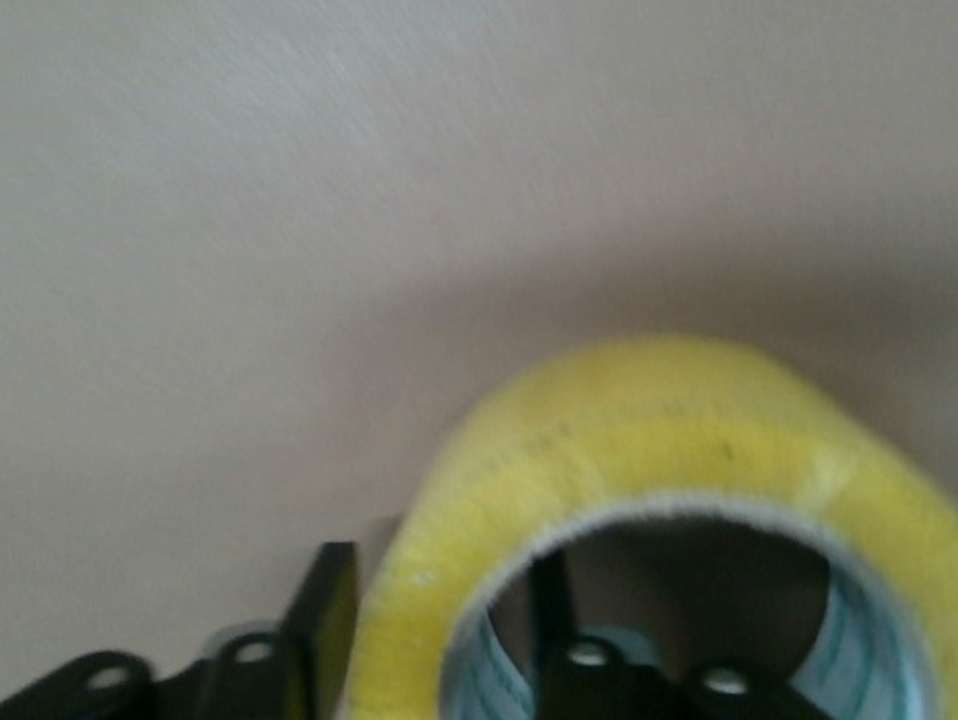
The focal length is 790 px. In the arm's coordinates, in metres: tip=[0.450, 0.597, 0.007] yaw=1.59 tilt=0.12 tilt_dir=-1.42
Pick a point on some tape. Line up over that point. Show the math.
Tape: pixel (698, 427)
Spot straight below the gripper: (444, 592)
Error right in the picture ~ 0.045 m
Error up in the picture ~ 0.047 m
Picture right, in the arm's axes = (cos(yaw), sin(yaw)) = (cos(1.59), sin(1.59)) = (-0.019, 1.000)
Picture up, in the arm's axes = (-sin(yaw), cos(yaw)) = (-1.000, -0.019)
Move = error right * picture right + error up * picture up = 0.045 * (-0.019, 1.000) + 0.047 * (-1.000, -0.019) = (-0.048, 0.044) m
Target = tip + move = (0.450, 0.597) + (-0.048, 0.044) = (0.402, 0.641) m
Distance to move = sqrt((-0.048)**2 + 0.044**2) = 0.065 m
Already lined up (within 0.02 m)? 0.065 >= 0.02, so no
